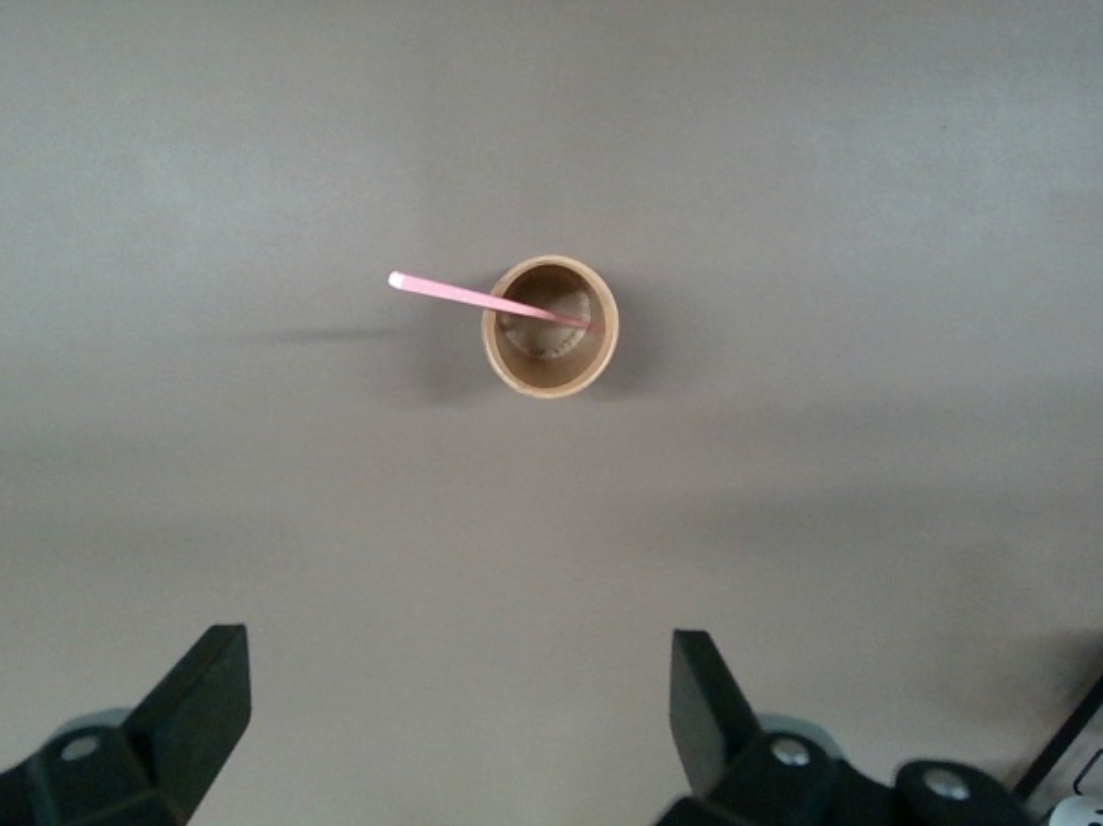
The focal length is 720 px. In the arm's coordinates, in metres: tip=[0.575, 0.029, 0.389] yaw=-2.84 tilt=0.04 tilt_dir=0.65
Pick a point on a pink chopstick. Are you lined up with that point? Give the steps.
Pink chopstick: pixel (491, 305)
Where the gripper would land: (512, 396)
Error right in the image ≈ -0.008 m
Error up in the image ≈ 0.072 m
Image right, in the arm's axes = (cos(yaw), sin(yaw)) = (cos(-2.84), sin(-2.84)) = (-0.955, -0.297)
Image up, in the arm's axes = (-sin(yaw), cos(yaw)) = (0.297, -0.955)
Move = error right × image right + error up × image up = -0.008 × (-0.955, -0.297) + 0.072 × (0.297, -0.955) = (0.029, -0.066) m
Goal = tip + move = (0.575, 0.029) + (0.029, -0.066) = (0.604, -0.037) m
Length of the move = √(0.029² + (-0.066)²) = 0.072 m
Lined up (within 0.02 m)? 0.072 ≥ 0.02, so no
